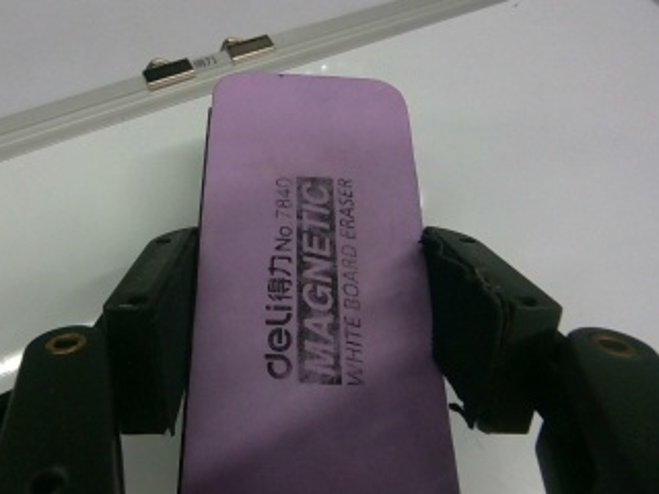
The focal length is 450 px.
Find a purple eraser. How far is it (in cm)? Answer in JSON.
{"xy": [318, 418], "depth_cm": 7.6}
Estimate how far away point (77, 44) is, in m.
0.189
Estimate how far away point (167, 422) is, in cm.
7.3
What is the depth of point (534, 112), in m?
0.176
